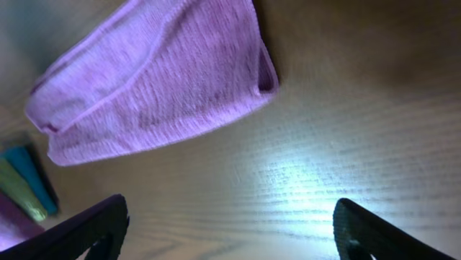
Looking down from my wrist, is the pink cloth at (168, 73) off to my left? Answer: yes
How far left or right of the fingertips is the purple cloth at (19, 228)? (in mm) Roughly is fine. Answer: left: 312
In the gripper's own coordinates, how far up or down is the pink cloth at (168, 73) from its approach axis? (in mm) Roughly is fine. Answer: up: 32
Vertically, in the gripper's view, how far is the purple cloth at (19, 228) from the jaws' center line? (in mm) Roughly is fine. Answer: down: 207
